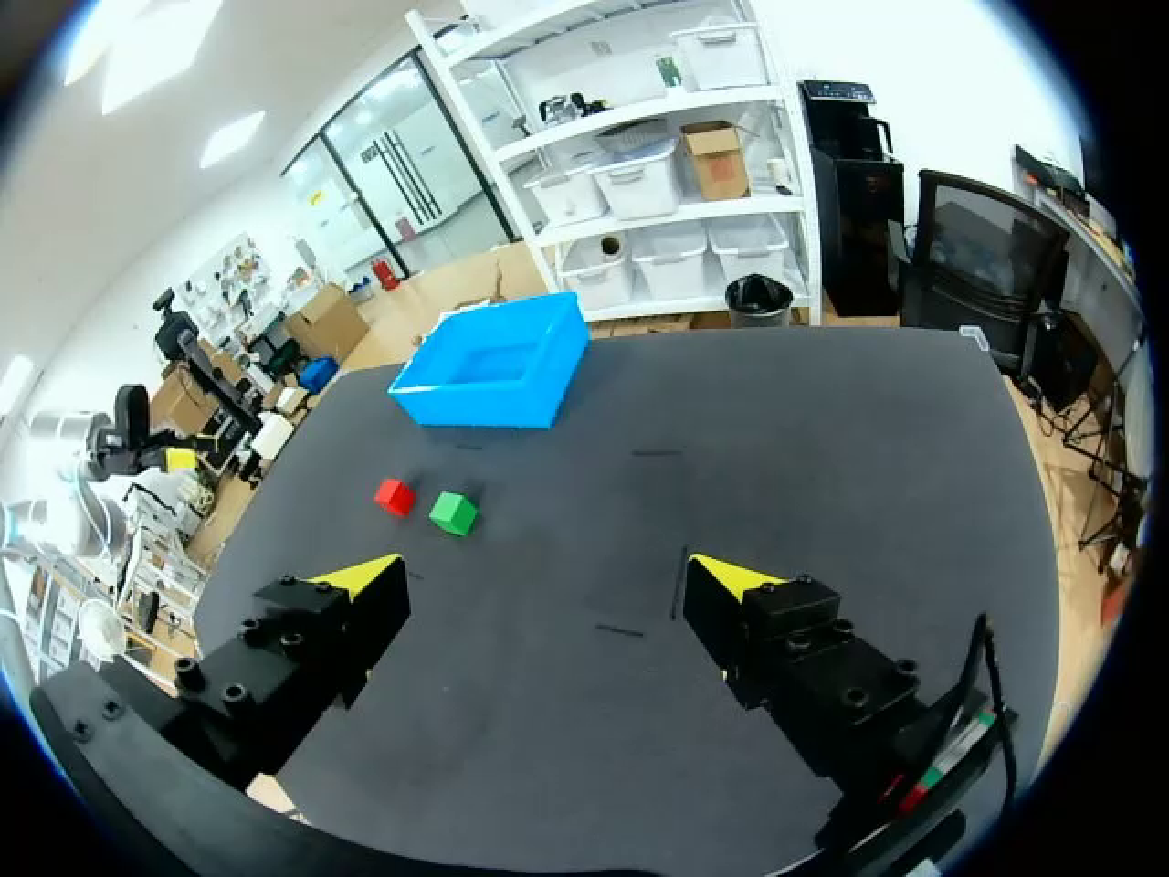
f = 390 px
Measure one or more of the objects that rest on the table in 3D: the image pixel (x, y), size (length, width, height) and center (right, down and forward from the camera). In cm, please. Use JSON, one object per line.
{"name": "green cube", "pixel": [453, 514], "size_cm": [3.4, 3.1, 2.6], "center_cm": [-12.4, 7.7, 35.6]}

